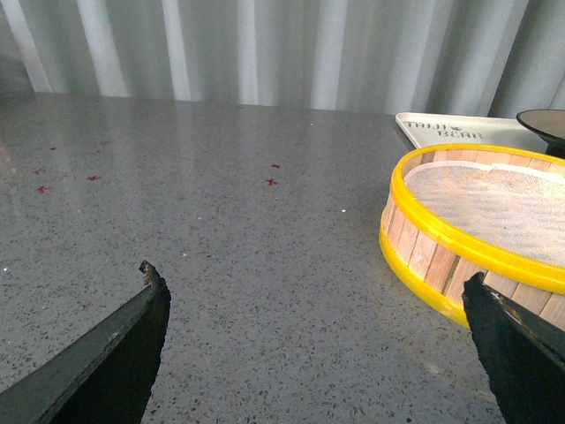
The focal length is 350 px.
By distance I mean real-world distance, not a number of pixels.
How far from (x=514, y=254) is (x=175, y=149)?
42.7 centimetres

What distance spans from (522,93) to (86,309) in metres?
0.790

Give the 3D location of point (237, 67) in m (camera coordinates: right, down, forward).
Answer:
(-0.086, -0.288, 0.676)

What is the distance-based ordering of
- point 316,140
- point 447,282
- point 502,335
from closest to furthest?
point 502,335
point 447,282
point 316,140

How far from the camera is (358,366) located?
213 mm

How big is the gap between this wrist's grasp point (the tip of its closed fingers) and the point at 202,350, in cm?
14.4

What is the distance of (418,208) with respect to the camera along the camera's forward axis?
9.96 inches

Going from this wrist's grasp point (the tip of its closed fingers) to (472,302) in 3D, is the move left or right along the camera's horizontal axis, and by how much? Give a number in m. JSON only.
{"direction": "right", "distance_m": 0.043}

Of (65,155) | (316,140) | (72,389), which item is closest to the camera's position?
(72,389)

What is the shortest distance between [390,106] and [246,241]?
51.5 centimetres

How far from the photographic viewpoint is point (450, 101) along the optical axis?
0.689m

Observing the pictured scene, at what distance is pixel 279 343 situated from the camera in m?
0.225

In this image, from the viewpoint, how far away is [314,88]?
0.686 meters

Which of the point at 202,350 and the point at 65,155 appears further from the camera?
the point at 65,155

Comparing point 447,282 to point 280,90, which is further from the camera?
point 280,90

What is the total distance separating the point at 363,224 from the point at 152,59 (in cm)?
57.8

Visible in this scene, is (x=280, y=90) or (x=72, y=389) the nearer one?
(x=72, y=389)

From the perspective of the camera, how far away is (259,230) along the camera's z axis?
33.5cm

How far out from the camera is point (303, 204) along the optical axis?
1.250 feet

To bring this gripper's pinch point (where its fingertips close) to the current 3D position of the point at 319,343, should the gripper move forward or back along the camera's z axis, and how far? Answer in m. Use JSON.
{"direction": "forward", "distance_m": 0.125}

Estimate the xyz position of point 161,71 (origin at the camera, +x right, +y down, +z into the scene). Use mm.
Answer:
(-240, -293, 702)

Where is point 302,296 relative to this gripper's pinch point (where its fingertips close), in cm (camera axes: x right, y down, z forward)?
(0.6, 3.7, 16.0)

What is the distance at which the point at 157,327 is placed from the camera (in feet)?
0.293

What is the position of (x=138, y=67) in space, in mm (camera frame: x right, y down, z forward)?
(-288, -300, 701)

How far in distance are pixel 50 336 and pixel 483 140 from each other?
65.5cm

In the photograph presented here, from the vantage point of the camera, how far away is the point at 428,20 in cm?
59.6

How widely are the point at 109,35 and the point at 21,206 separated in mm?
459
